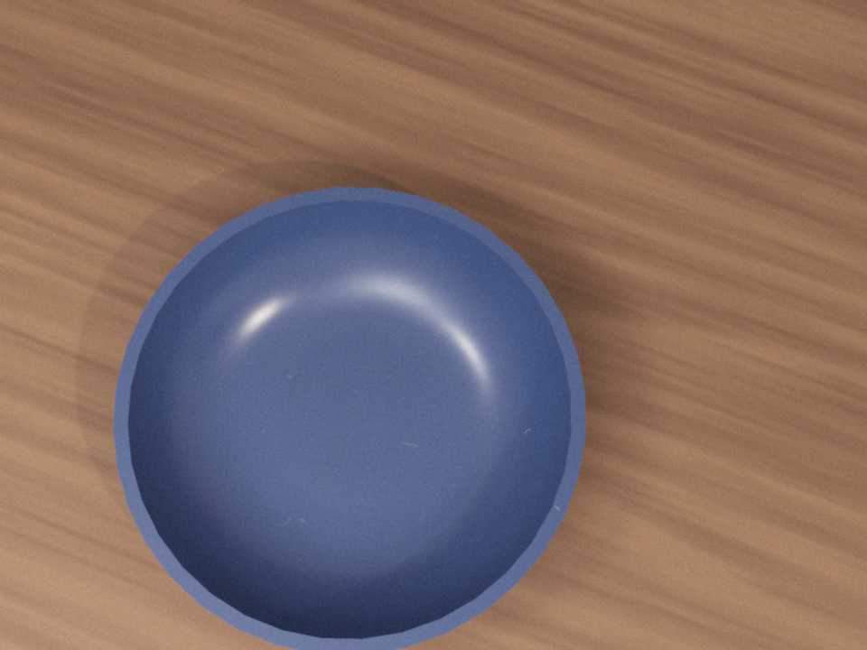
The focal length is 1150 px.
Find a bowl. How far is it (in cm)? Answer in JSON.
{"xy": [349, 420], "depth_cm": 25.5}
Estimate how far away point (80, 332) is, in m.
0.264
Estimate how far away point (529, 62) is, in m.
0.280
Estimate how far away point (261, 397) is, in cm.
25.7
